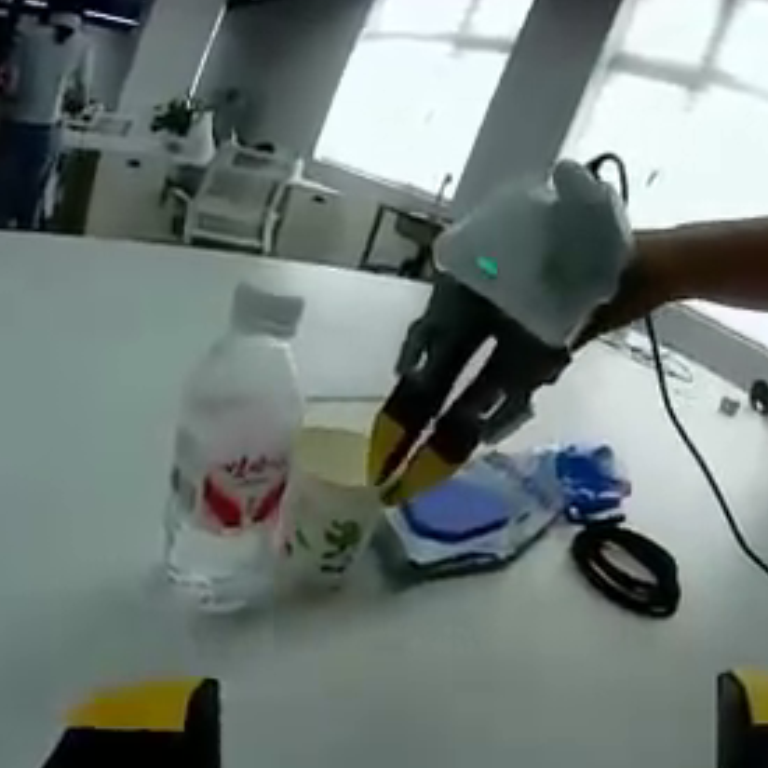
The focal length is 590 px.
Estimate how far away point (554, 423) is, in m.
0.802
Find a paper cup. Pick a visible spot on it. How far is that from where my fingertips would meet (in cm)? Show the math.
Where the fingertips would meet: pixel (458, 649), depth ≈ 12.4 cm
Paper cup: pixel (330, 506), depth ≈ 31.4 cm
Ahead = object depth - fingertip depth = 31.4 - 12.4 = 19.0 cm
Right of the fingertips ≈ -7.4 cm
Down from the fingertips ≈ -0.5 cm
Total distance = sqrt(ahead^2 + right^2 + down^2) = sqrt(19.0^2 + (-7.4)^2 + (-0.5)^2) = 20.4 cm
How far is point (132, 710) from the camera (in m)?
0.074
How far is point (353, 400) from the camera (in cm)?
61.7
